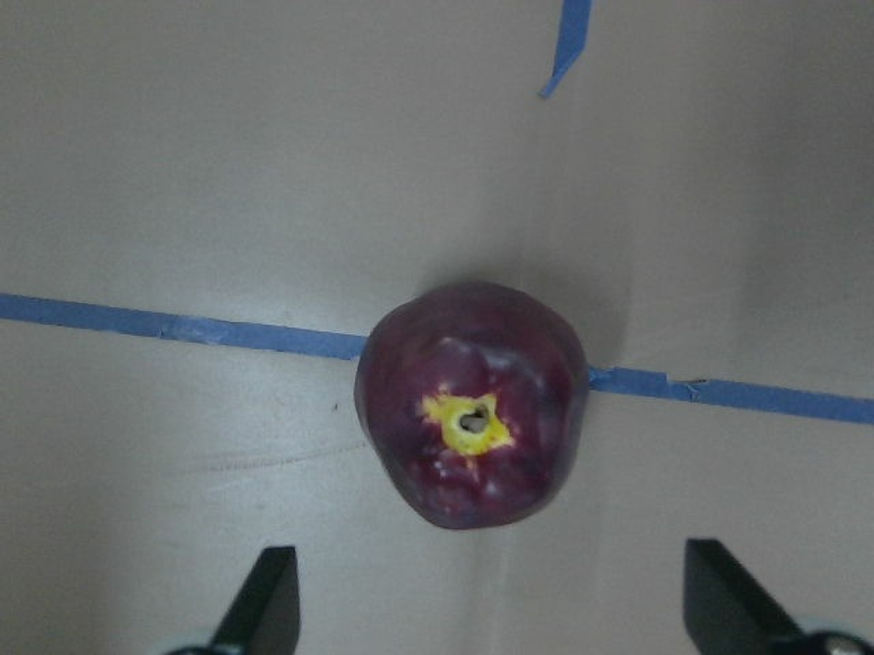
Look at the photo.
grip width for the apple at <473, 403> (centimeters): 7.0
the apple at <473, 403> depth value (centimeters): 17.2
